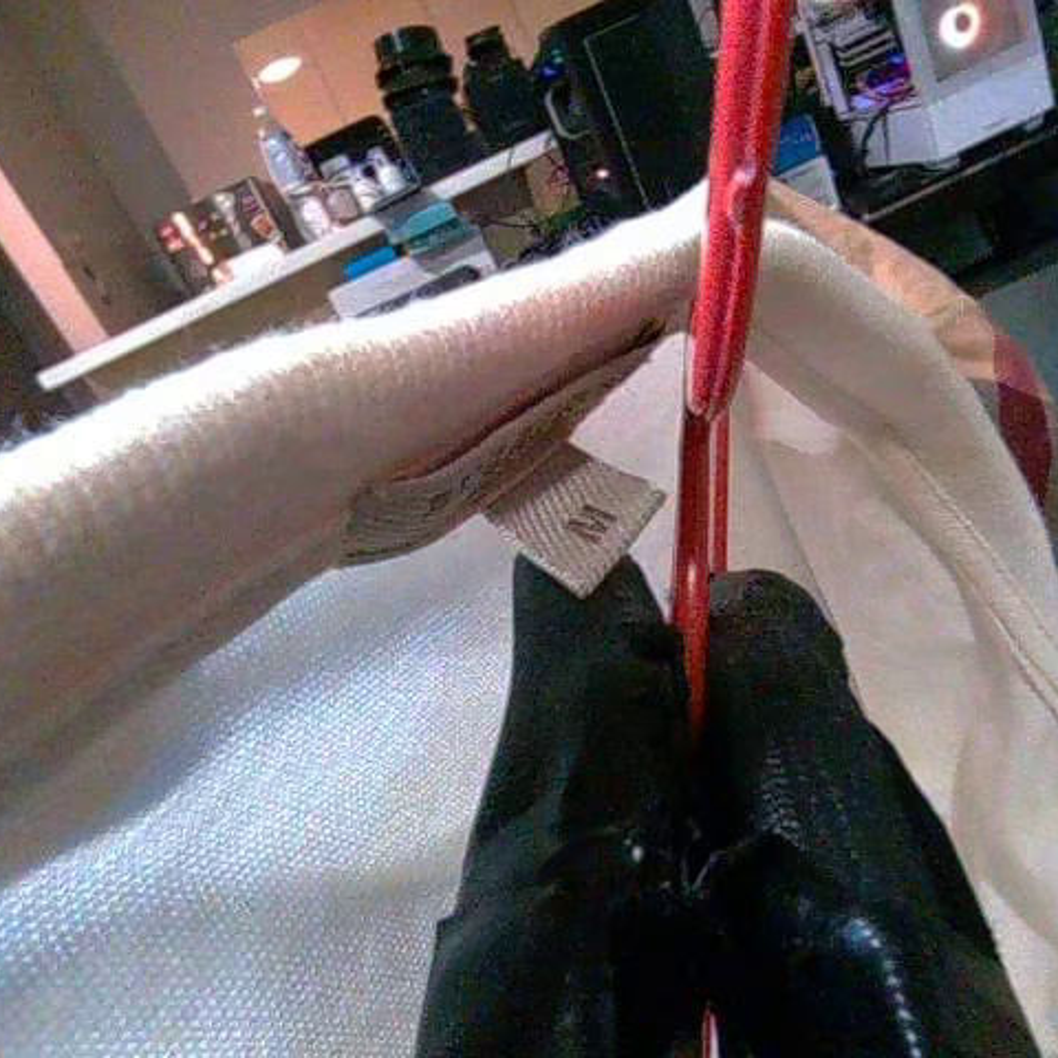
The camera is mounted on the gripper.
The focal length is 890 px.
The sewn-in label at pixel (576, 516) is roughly one centimetre across.
